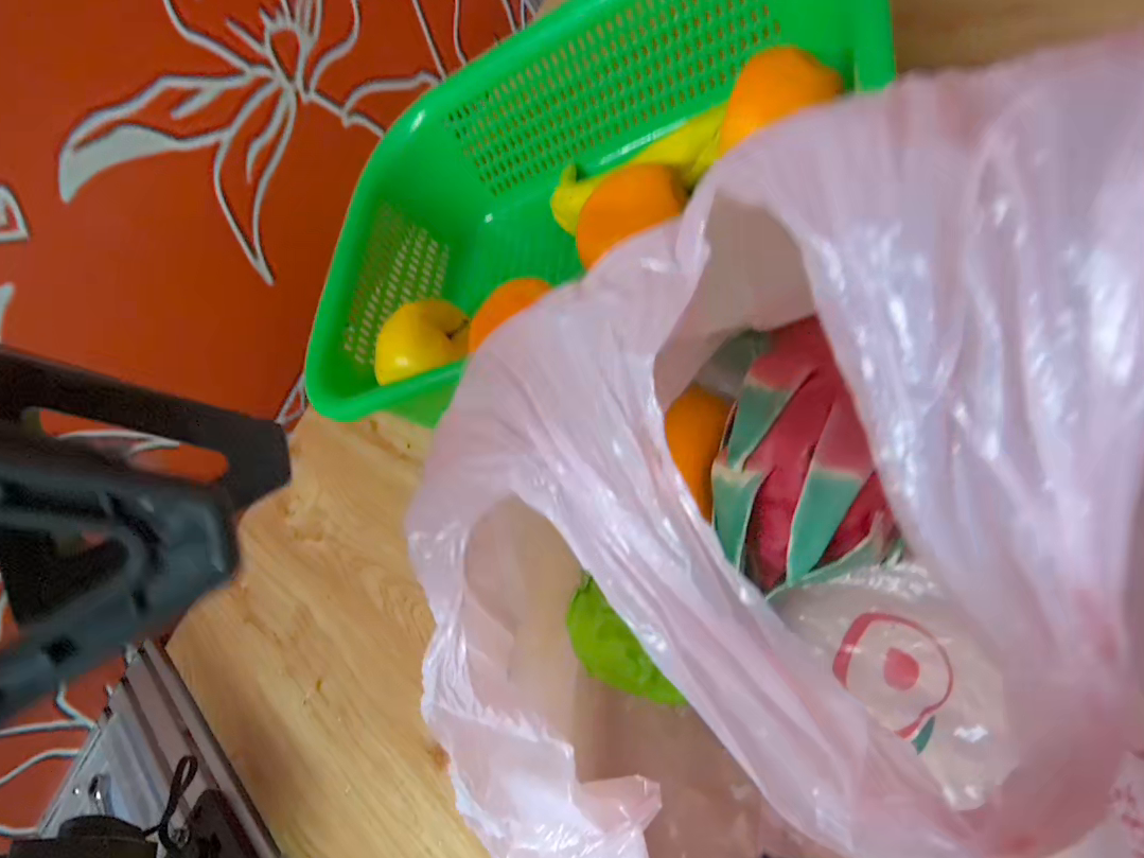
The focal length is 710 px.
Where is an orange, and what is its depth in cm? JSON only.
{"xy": [641, 197], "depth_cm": 41.7}
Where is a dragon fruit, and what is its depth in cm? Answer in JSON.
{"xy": [805, 520], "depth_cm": 27.4}
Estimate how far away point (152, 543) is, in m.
0.111
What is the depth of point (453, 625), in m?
0.215
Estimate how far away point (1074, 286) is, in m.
0.104
